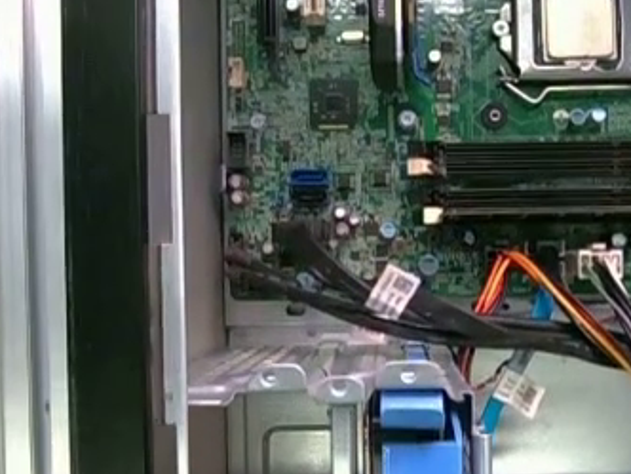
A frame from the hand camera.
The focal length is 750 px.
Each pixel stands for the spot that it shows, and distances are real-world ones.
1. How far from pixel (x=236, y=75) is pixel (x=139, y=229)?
17.2 cm
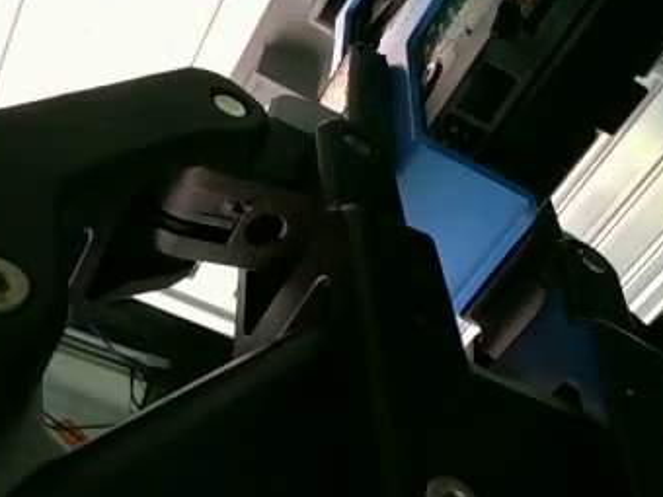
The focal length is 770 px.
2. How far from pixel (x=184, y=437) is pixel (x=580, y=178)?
47.2 cm
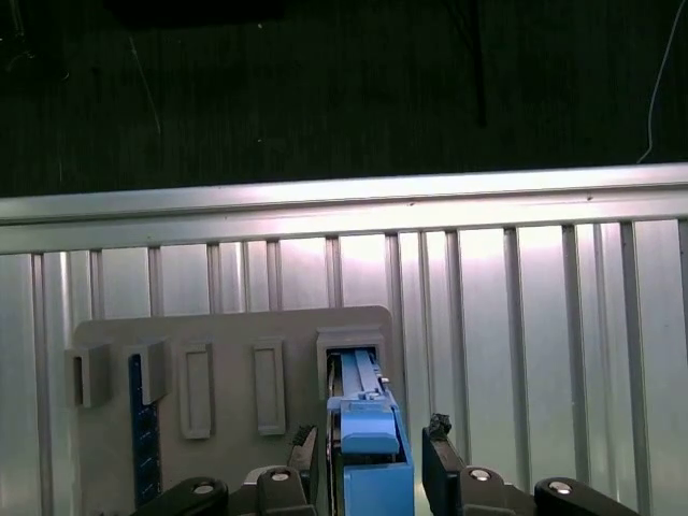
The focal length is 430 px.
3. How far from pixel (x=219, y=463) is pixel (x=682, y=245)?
33.9 cm
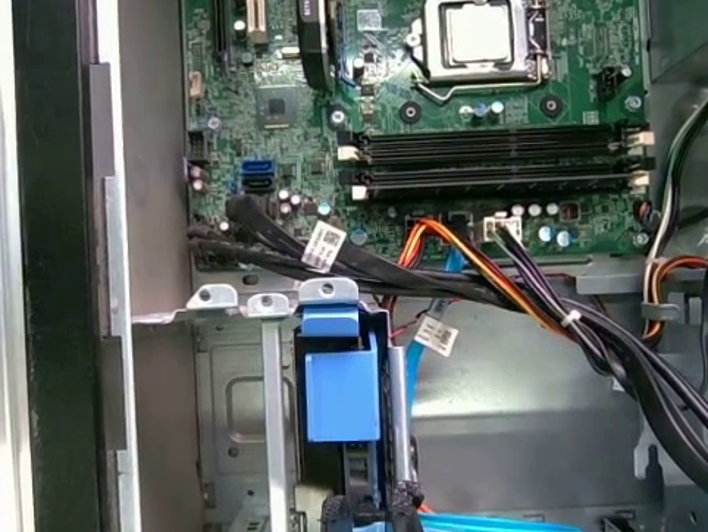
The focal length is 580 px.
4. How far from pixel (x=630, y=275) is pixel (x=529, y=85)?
11.5 cm
